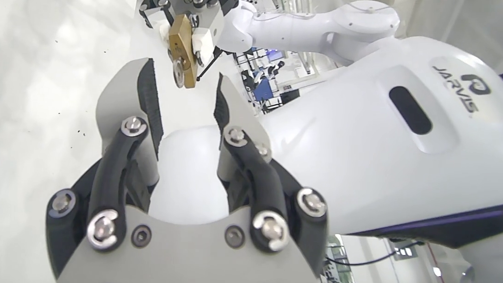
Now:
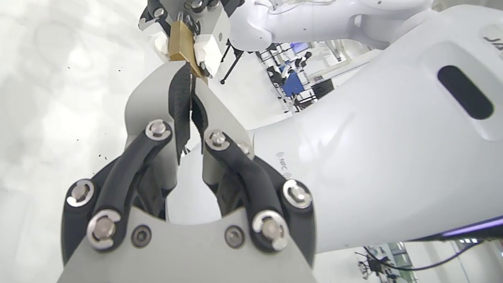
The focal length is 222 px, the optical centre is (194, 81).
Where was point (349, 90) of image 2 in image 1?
[313, 99]
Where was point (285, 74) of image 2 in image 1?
[257, 79]
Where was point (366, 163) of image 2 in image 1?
[320, 162]
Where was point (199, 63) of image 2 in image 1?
[195, 52]
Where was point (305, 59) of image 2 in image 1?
[278, 68]
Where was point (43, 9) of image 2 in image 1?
out of view
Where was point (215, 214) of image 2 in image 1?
[182, 198]
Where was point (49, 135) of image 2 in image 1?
[32, 104]
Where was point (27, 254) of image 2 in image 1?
[2, 217]
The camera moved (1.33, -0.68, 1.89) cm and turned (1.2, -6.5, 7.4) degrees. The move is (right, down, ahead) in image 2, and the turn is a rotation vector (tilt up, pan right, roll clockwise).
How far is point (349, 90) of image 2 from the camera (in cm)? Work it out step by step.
Same point in image 1: (313, 99)
Lens distortion: small
With the camera's turn undone = (313, 99) rotated by (-1.2, 6.5, -7.4) degrees = (350, 87)
Disparity in y = 87 - 90 = -3 px, too small to triangulate
Estimated depth ≈ 32.6 cm
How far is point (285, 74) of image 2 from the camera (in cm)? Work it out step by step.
Same point in image 1: (257, 79)
Lens distortion: small
With the camera's turn undone = (257, 79) rotated by (-1.2, 6.5, -7.4) degrees = (285, 74)
Disparity in x = 285 - 285 = 0 px, too small to triangulate
Estimated depth ≈ 565.5 cm
